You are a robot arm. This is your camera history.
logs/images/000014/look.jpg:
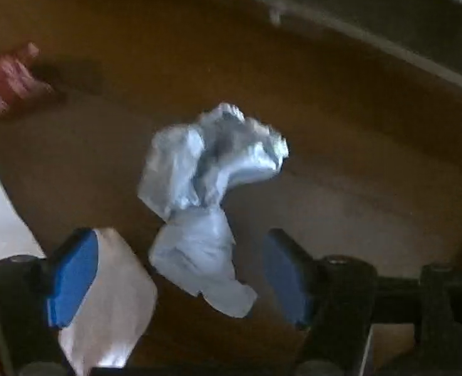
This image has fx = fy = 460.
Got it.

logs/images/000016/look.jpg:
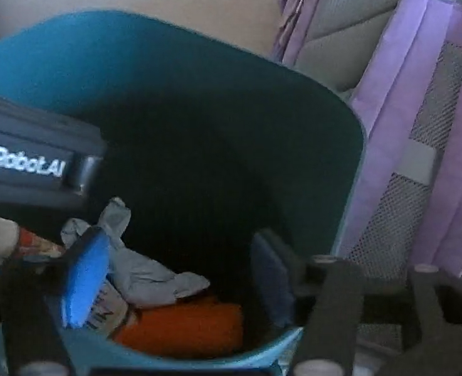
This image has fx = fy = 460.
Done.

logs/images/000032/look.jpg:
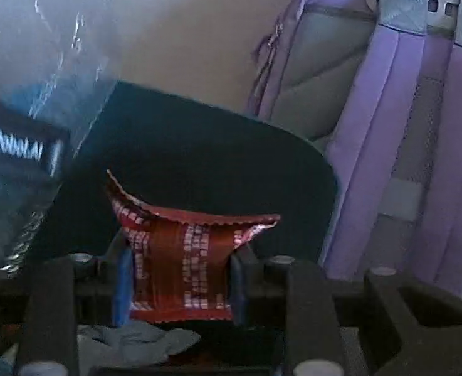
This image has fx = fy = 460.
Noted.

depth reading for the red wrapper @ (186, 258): 12.0 centimeters.
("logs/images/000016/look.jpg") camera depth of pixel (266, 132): 33.1 centimeters.
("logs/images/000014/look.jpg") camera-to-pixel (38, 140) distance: 30.9 centimeters.
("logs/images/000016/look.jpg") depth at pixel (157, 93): 35.0 centimeters.
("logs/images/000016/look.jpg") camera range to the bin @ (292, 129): 31.6 centimeters.
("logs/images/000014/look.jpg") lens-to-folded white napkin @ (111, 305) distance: 28.1 centimeters.
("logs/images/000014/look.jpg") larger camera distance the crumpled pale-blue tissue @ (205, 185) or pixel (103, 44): Pixel (103, 44).
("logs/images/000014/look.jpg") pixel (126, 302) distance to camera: 28.7 centimeters.
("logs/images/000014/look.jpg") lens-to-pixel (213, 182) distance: 26.8 centimeters.
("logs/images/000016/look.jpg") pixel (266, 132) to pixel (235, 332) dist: 16.5 centimeters.
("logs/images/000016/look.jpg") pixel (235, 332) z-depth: 37.1 centimeters.
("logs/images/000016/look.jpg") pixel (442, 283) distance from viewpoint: 8.6 centimeters.
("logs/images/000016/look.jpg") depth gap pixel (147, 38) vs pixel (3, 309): 25.0 centimeters.
